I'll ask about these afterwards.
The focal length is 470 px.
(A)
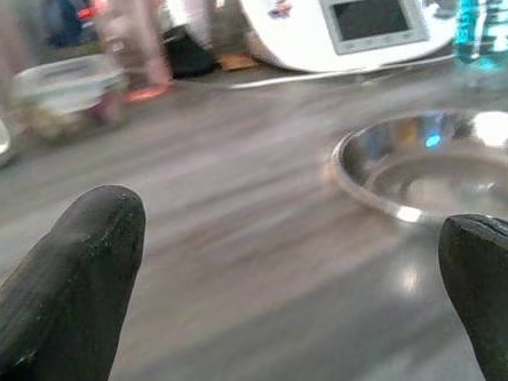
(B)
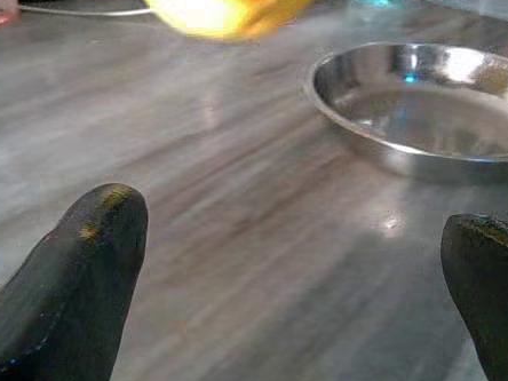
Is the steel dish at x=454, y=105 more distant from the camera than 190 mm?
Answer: Yes
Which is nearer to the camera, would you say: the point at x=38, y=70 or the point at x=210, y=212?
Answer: The point at x=210, y=212
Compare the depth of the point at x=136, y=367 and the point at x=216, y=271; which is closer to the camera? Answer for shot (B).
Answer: The point at x=136, y=367
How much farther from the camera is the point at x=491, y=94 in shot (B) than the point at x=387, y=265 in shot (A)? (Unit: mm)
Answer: 45 mm
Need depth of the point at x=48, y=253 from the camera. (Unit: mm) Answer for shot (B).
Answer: ~70 mm
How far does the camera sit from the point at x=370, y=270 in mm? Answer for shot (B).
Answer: ~181 mm
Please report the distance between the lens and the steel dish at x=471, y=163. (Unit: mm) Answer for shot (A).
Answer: ~311 mm
